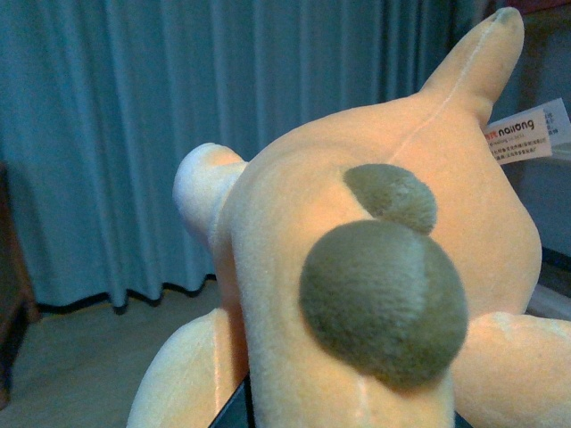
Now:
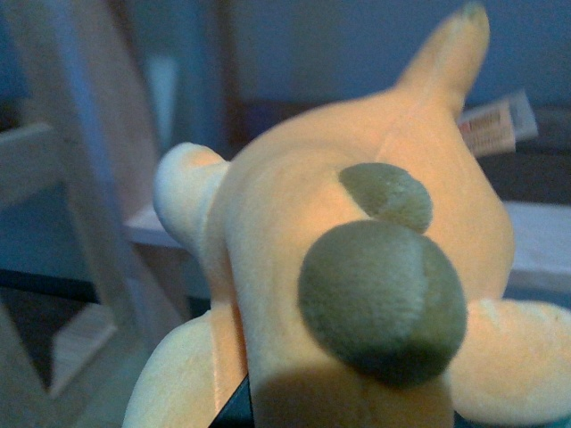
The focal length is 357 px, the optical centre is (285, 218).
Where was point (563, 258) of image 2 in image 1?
out of view
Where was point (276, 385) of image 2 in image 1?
on the gripper
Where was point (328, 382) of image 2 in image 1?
moved
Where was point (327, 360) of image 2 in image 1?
moved
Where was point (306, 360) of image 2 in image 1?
moved
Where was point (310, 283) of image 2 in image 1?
on the gripper
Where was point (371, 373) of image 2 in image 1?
on the gripper
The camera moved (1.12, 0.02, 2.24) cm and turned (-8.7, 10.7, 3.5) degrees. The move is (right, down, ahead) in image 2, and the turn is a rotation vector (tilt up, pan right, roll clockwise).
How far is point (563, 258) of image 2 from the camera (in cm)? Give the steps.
Match in image 1: out of view, so can't triangulate
Depth ≈ 22.8 cm
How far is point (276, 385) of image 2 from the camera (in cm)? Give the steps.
Match in image 1: it moves with the camera, so can't triangulate
Depth ≈ 5.6 cm
